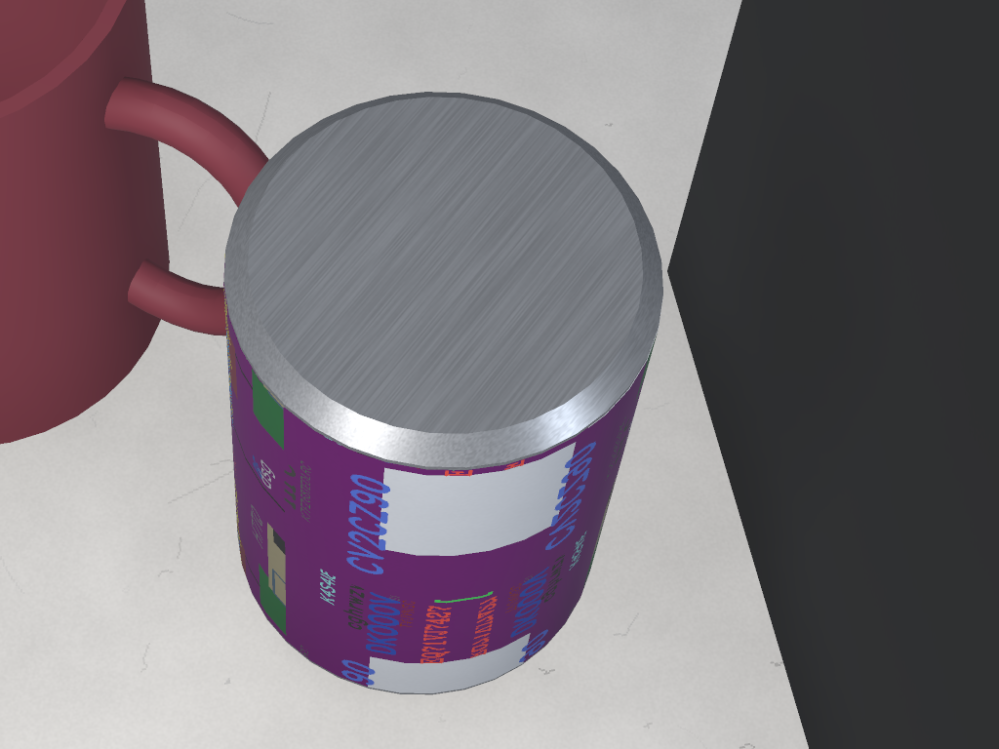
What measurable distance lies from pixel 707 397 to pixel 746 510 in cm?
3.0

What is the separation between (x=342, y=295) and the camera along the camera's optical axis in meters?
0.367

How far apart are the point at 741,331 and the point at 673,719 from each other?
80 mm

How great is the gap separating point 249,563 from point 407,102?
0.107 metres

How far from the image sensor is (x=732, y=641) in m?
0.462

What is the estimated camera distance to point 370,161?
380 mm

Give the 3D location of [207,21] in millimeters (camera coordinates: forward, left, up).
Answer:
(528, 69, 83)

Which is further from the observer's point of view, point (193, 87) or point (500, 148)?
point (193, 87)

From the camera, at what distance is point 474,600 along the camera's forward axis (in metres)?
0.407

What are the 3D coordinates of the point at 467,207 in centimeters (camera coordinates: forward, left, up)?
(37.7, 0.5, 2.8)

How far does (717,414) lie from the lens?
0.481 meters

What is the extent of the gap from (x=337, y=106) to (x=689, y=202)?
9.2 centimetres

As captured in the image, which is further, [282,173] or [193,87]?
[193,87]

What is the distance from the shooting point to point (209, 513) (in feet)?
1.531

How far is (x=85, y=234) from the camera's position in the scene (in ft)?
1.390

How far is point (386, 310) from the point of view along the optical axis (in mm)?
366

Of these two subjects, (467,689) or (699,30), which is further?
(699,30)
